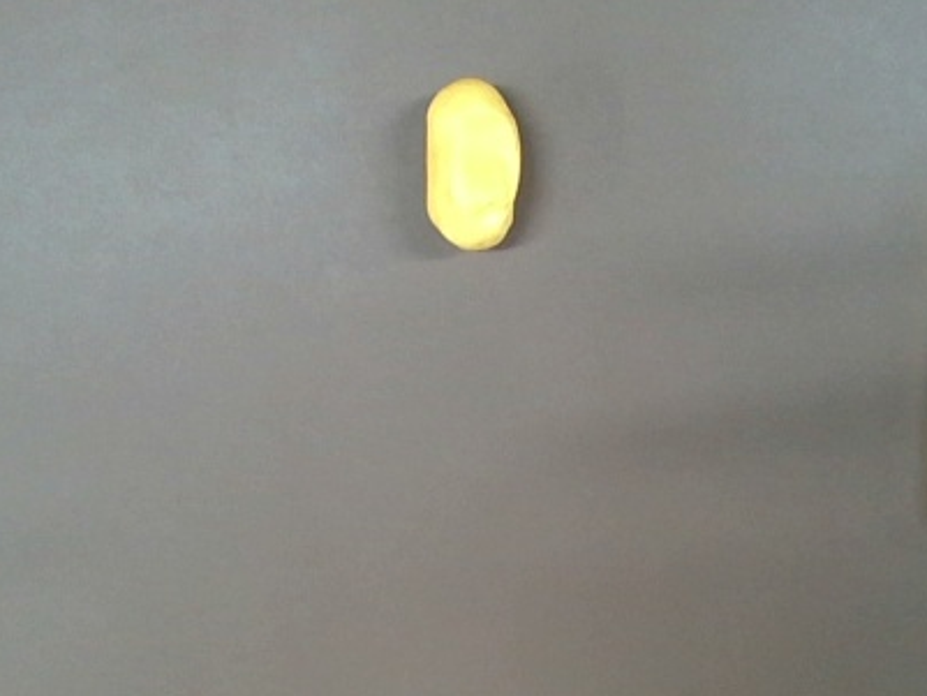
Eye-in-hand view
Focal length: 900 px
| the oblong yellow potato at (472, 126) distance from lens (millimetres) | 468 |
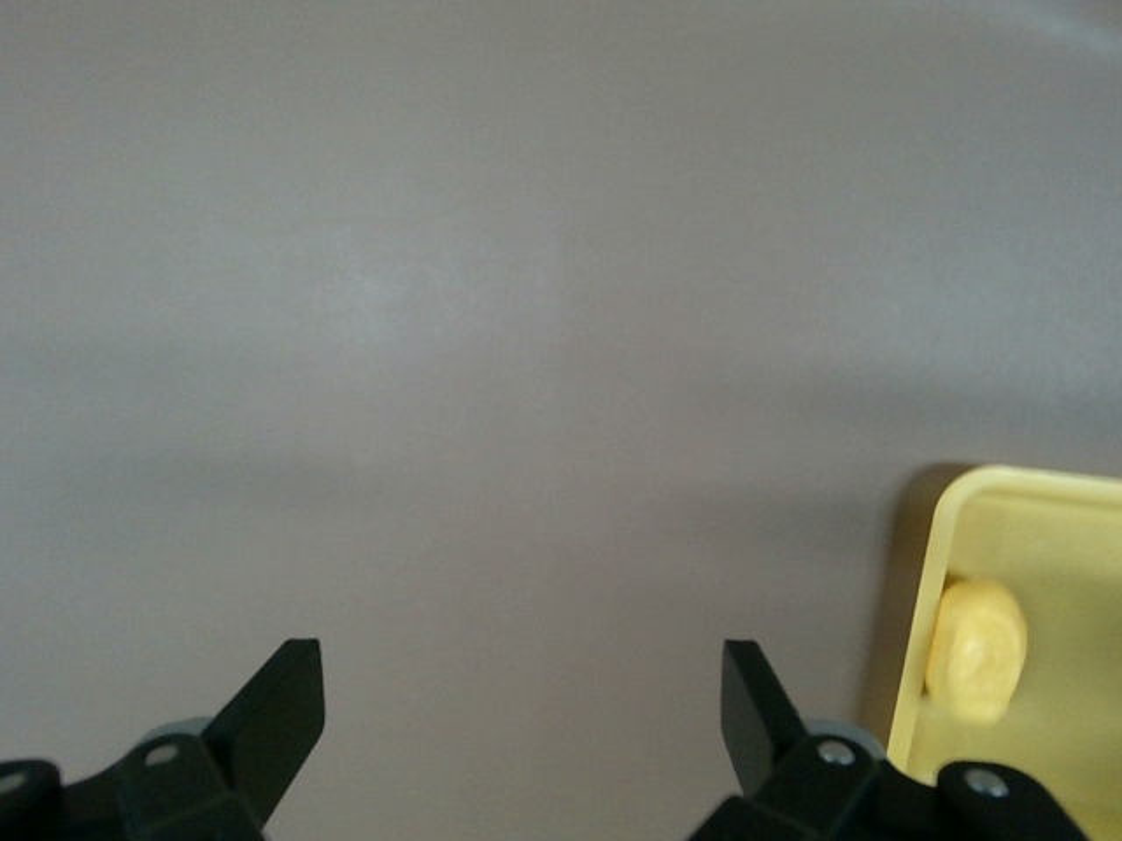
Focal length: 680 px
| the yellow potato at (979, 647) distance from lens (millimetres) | 421 |
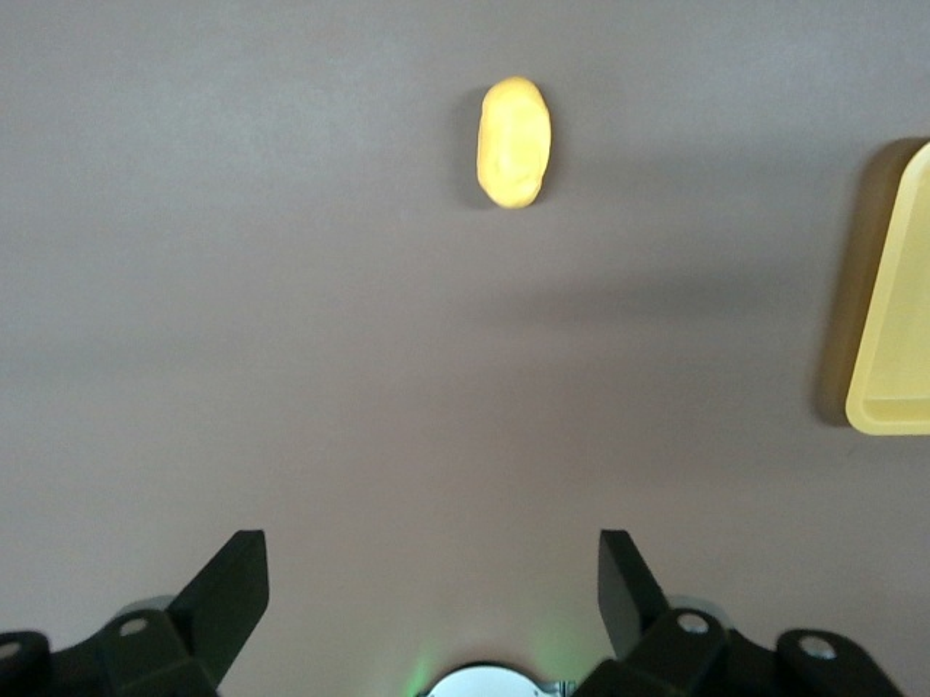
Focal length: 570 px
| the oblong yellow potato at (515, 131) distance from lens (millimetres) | 384 |
